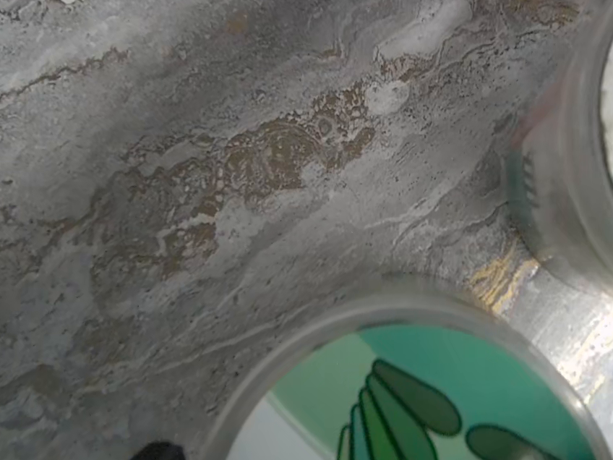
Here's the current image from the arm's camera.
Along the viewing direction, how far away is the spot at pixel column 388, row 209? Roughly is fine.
Approximately 0.18 meters.
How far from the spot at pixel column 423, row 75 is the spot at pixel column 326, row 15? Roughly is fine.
Somewhere around 0.04 meters.
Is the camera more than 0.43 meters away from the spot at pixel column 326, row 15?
no
